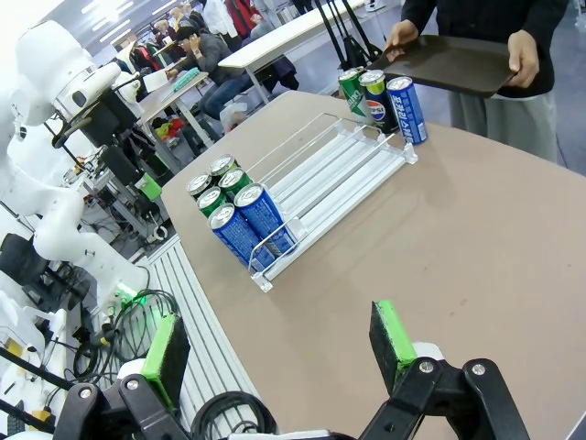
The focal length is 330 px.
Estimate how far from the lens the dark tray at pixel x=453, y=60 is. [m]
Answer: 0.652 meters.
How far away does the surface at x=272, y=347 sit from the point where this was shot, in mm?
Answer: 475 millimeters.
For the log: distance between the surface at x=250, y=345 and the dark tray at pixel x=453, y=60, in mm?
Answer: 745 millimeters.
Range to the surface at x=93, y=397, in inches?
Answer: 3.2 inches.
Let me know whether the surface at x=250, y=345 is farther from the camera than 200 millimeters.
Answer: Yes.
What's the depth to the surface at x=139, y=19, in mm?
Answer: 4379 millimeters.
